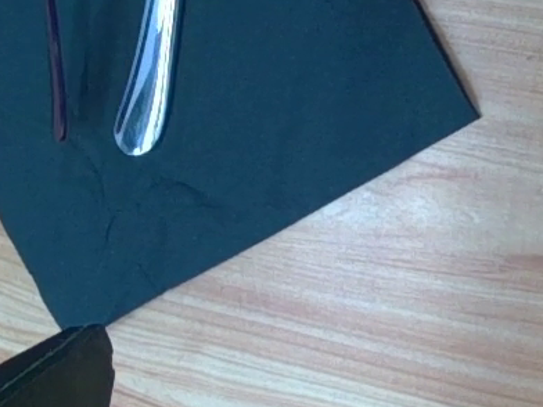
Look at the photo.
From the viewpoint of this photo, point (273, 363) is 0.34 metres away.
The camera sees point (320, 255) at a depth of 0.32 metres.
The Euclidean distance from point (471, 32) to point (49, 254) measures 0.20 metres.
